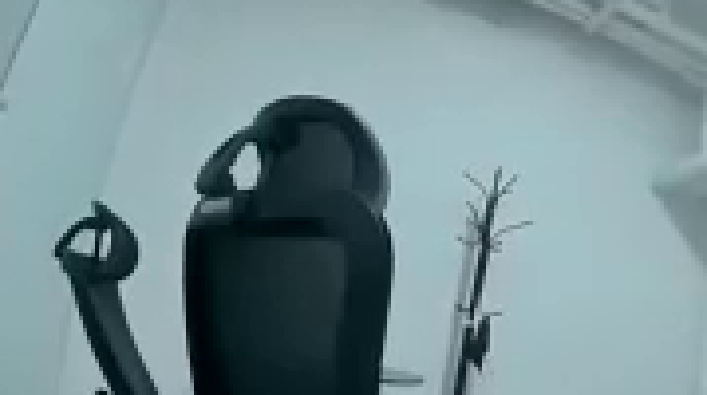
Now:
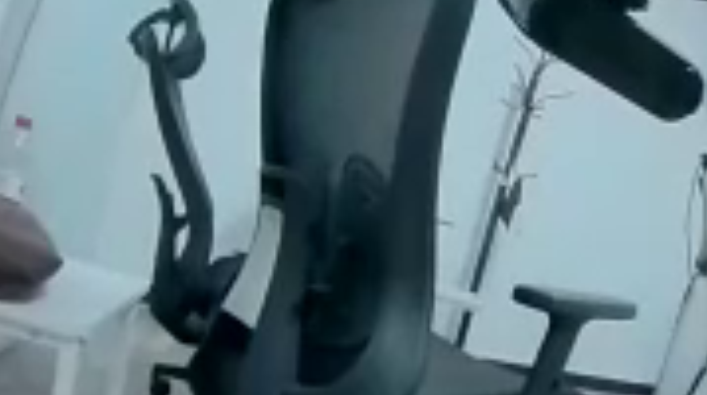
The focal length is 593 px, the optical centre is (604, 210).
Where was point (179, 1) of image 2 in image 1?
[102, 211]
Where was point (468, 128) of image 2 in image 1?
[421, 278]
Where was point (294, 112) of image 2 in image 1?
[224, 354]
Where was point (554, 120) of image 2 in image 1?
[516, 253]
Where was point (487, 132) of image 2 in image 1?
[446, 272]
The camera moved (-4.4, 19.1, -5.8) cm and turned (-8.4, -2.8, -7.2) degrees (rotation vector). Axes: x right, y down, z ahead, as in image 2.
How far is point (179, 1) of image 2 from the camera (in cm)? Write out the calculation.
In image 1: (102, 211)
Lens distortion: too large to triangulate
Depth ≈ 118.1 cm
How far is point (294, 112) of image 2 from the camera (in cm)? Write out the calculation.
In image 1: (224, 354)
Lens distortion: too large to triangulate
Depth ≈ 84.4 cm
